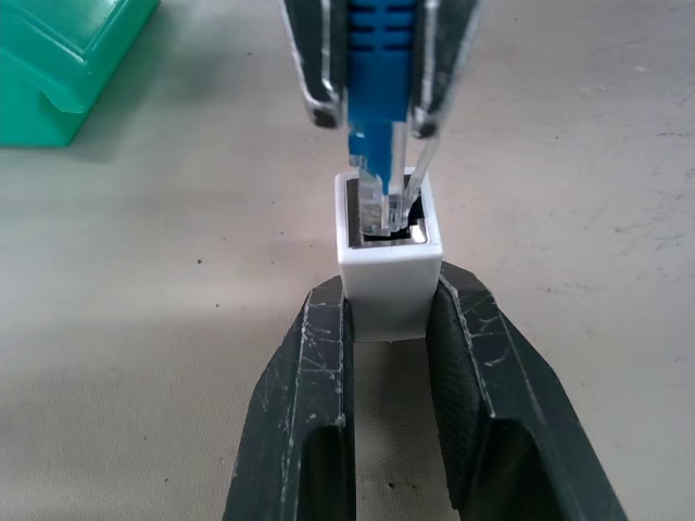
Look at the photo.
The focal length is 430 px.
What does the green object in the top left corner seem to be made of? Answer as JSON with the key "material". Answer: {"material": "plastic"}
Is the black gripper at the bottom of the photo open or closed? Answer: It is partly open, with its jaws closed around an object.
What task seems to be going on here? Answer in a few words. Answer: Plugging a connector into a socket
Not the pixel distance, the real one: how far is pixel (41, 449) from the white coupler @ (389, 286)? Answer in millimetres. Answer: The straight-line distance between pixel (41, 449) and the white coupler @ (389, 286) is 83 mm.
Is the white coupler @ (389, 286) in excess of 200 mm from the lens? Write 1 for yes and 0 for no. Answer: 0
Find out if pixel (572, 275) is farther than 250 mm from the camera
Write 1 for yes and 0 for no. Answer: 0
